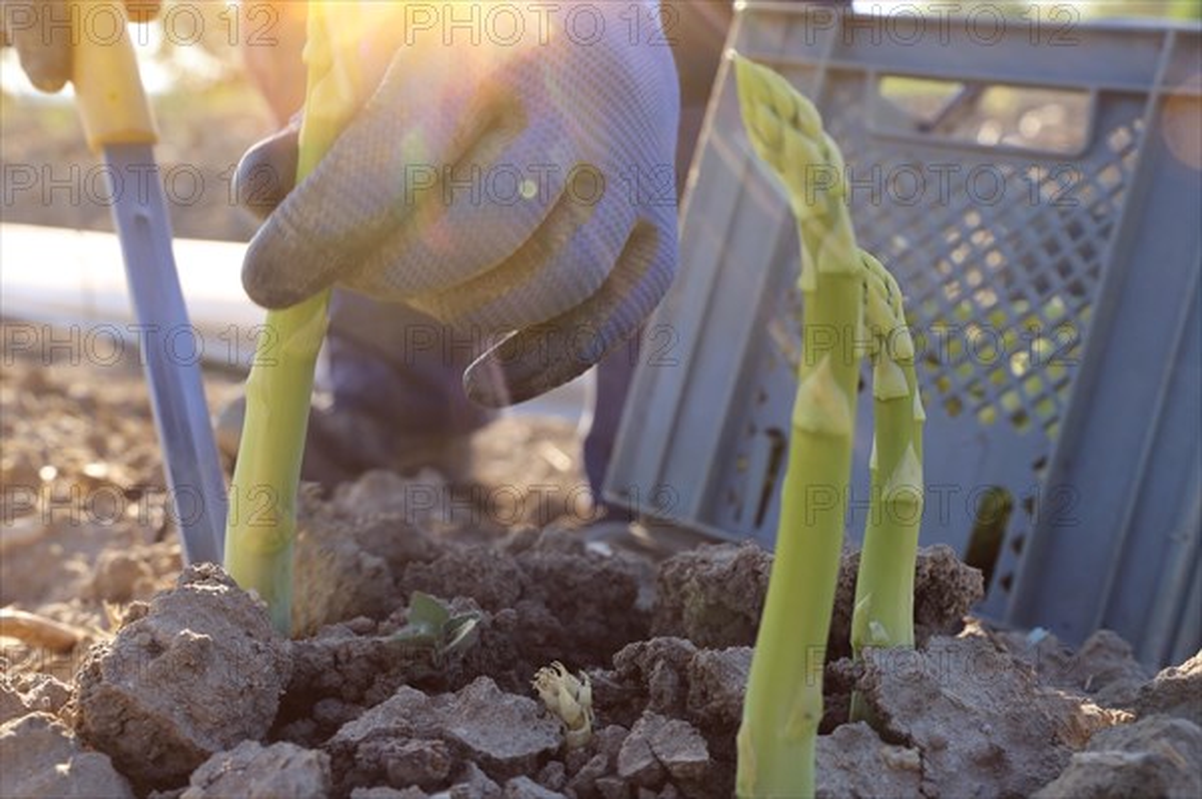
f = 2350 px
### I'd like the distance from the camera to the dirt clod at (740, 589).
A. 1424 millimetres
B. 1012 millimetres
B

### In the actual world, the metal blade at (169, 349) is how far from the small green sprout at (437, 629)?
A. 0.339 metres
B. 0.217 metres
B

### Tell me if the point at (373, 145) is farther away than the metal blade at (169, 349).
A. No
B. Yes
A

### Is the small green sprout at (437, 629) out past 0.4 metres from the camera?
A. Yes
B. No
A

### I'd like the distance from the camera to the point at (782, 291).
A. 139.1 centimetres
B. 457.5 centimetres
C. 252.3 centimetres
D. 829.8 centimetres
A

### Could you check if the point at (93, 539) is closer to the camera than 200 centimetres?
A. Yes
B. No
A

